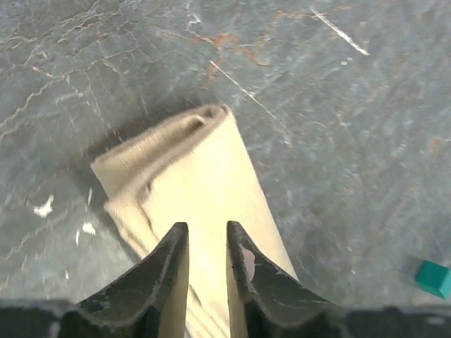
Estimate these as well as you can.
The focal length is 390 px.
Centering the tool tip on the cloth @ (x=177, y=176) calls for a sideways translation of 15mm to the left.
Moving straight along its axis, the tool tip reaches the level of the cloth after 46mm.
